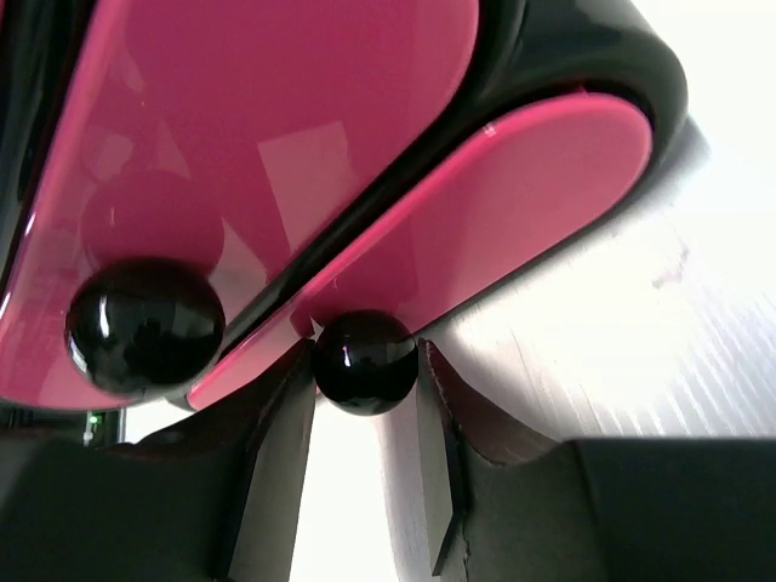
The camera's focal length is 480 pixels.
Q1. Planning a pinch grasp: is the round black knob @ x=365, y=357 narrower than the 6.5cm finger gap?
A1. Yes.

